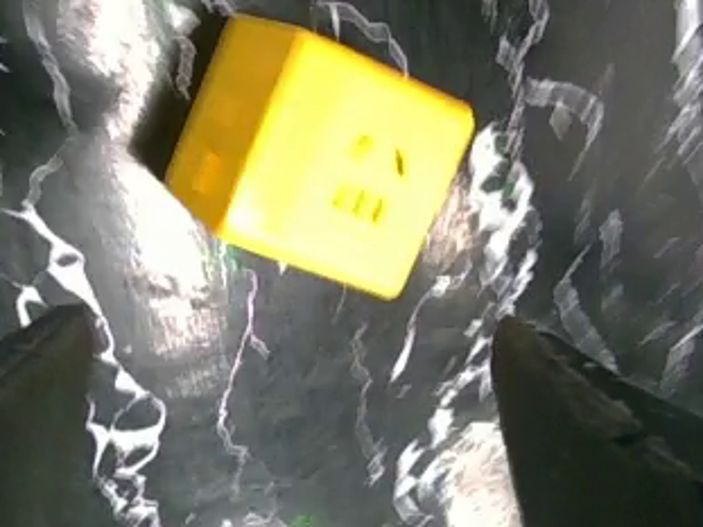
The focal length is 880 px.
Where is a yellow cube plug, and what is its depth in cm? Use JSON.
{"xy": [317, 161], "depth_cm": 23.4}
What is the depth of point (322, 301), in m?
0.316
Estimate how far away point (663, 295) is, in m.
0.385
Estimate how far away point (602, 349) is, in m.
0.379
